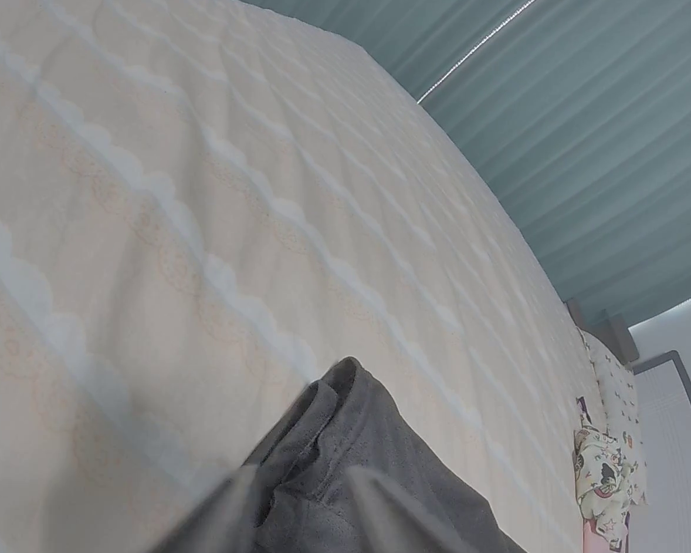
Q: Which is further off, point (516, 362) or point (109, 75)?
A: Point (516, 362)
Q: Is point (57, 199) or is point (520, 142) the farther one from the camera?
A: Point (520, 142)
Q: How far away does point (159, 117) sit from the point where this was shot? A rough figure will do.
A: Roughly 17 cm
